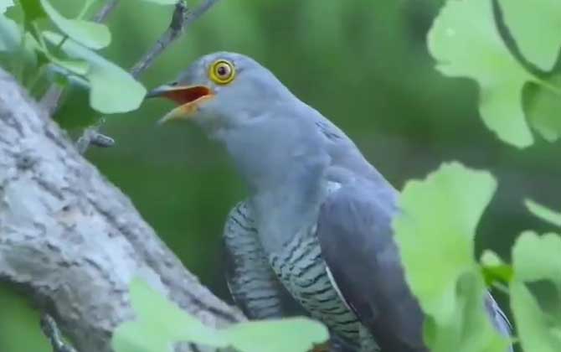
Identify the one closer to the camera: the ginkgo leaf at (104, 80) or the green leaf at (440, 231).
The green leaf
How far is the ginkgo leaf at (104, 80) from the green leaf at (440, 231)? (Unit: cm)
22.2 centimeters
